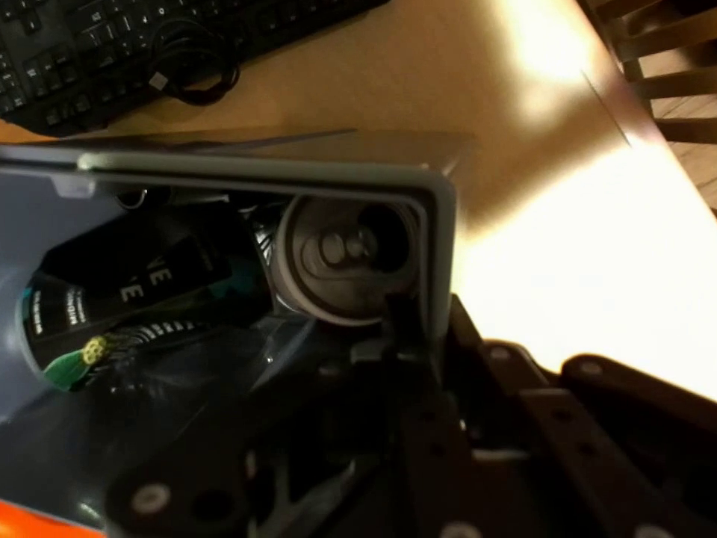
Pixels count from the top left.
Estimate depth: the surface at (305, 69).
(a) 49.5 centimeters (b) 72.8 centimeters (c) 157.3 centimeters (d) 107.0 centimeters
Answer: (a)
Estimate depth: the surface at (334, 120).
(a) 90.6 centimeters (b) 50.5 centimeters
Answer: (b)
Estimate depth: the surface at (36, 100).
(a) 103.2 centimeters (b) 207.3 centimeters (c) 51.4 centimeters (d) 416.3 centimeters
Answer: (c)
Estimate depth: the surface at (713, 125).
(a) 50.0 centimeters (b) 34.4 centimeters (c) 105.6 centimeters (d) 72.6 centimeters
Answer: (a)
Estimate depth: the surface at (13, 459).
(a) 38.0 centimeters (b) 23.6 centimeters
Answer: (b)
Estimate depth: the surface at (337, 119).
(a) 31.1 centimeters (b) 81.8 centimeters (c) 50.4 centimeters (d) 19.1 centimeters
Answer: (c)
